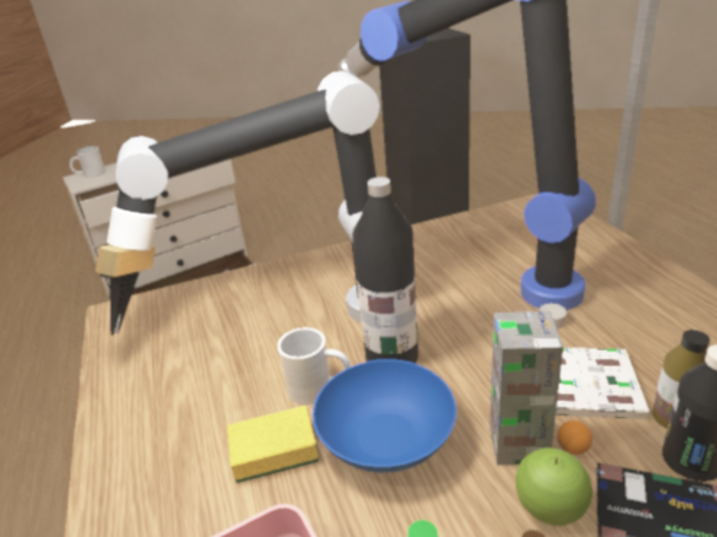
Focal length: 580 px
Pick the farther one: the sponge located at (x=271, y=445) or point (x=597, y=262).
Point (x=597, y=262).

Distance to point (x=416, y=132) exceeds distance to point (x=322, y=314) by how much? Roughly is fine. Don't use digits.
One hundred centimetres.

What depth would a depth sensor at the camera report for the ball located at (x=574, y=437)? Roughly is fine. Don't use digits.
Seventy-four centimetres.

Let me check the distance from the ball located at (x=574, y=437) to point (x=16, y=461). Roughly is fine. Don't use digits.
One hundred fifty-six centimetres.

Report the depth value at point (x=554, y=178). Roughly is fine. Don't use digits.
Ninety-two centimetres.

